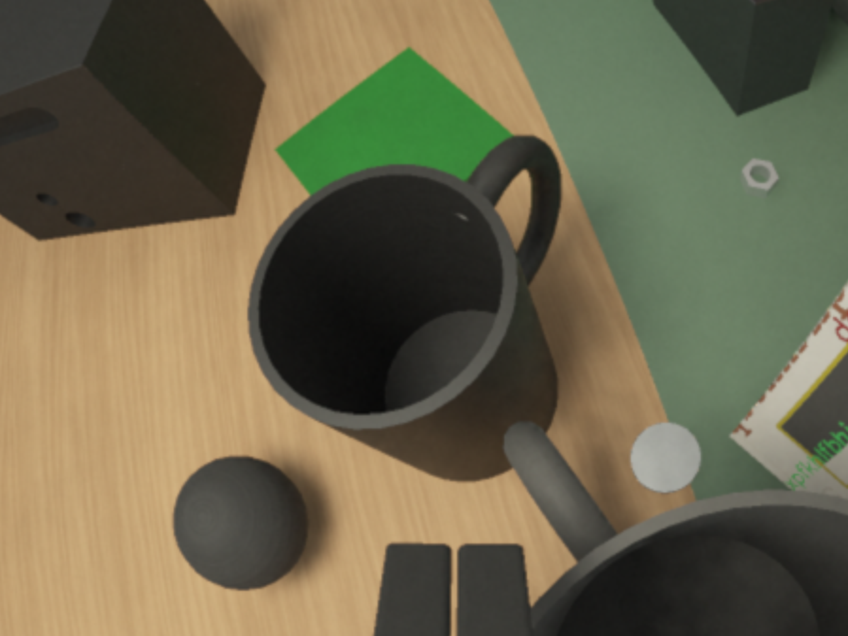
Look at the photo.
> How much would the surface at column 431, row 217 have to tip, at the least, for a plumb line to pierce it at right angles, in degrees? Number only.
90
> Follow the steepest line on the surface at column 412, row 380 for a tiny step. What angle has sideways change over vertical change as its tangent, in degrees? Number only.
90
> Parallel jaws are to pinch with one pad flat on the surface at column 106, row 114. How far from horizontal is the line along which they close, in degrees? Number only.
0
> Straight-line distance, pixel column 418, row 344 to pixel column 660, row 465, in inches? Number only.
3.8
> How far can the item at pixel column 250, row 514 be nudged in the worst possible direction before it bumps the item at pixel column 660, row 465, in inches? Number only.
4.3
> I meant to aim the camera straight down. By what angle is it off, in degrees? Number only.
26
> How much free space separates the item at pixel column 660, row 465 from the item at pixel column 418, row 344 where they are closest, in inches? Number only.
1.1
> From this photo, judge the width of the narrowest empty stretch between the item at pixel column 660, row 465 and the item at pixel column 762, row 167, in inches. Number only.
3.7
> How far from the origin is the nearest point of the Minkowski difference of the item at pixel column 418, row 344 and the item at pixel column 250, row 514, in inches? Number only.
1.3
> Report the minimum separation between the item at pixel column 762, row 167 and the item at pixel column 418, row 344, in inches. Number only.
3.1
